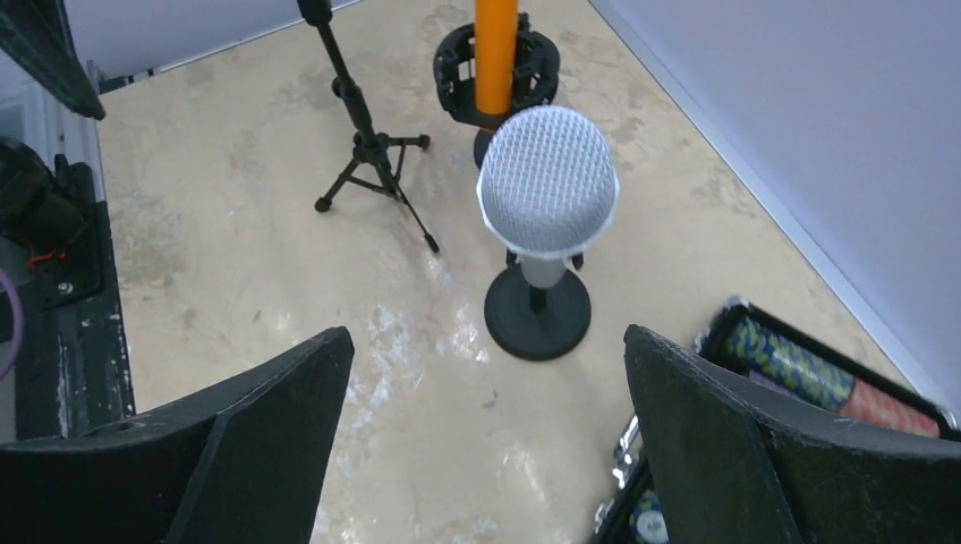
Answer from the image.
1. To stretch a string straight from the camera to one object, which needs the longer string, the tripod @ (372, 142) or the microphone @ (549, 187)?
The tripod
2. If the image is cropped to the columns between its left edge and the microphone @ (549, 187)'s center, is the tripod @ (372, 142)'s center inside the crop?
Yes
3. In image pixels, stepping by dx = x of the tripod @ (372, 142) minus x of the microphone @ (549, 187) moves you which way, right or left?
Left
